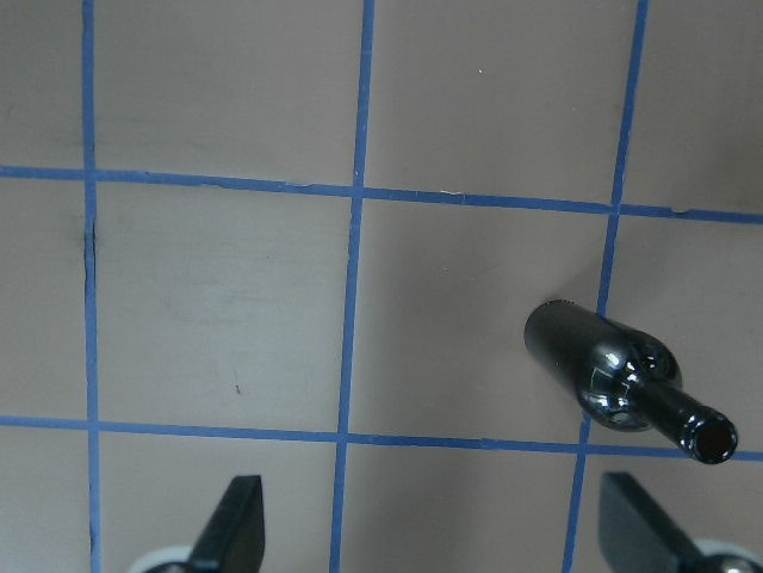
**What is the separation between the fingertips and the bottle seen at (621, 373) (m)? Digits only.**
0.248

